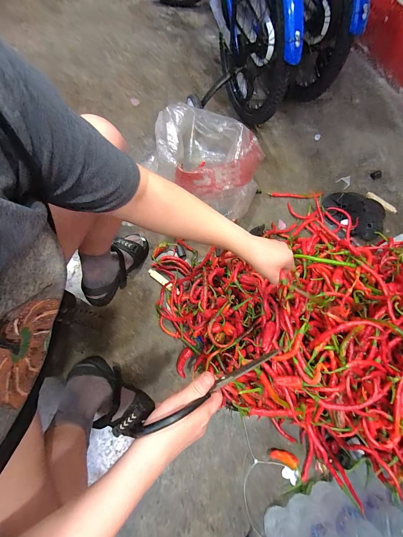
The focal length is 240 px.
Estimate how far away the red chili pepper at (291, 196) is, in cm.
85.4
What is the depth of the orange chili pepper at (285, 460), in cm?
58.9
